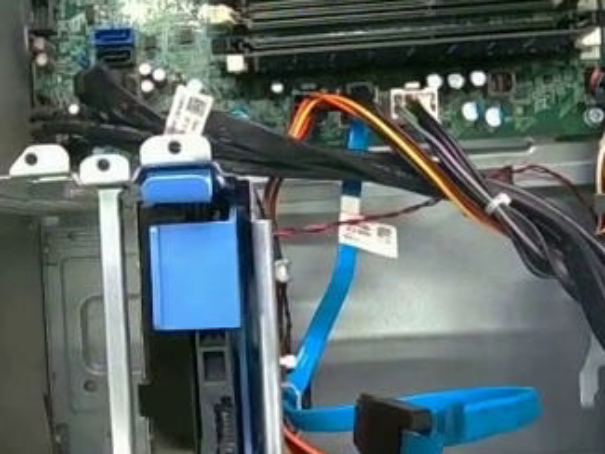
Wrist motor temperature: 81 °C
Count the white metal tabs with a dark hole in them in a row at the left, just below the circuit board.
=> There are three white metal tabs with holes.
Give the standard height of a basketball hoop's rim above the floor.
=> 10 feet (about 3.05 metres)
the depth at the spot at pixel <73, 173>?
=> 0.18 m.
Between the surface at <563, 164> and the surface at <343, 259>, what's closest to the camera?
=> The surface at <343, 259>.
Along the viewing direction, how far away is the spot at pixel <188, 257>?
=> 0.18 m.
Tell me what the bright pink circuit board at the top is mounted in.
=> The circuit board at the top is green, not pink, and it is mounted in a grey metal case.
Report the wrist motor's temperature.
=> The wrist motor's temperature is 81 °C.
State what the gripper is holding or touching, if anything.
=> Nothing, no gripper is visible
